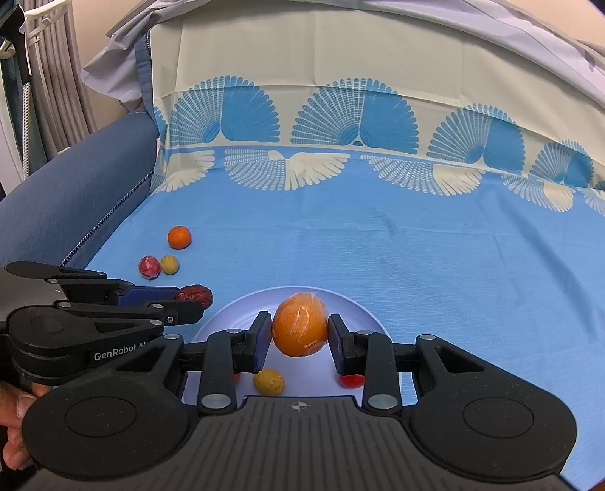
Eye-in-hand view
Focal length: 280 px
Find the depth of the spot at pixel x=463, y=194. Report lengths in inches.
18.3 in
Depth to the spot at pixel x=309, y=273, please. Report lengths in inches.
14.0 in
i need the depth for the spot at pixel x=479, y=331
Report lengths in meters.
0.263 m
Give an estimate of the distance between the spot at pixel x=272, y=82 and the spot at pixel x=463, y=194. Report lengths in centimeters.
44.9 cm
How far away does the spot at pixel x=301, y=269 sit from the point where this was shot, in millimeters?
362 mm
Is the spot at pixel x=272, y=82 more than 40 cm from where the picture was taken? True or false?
true
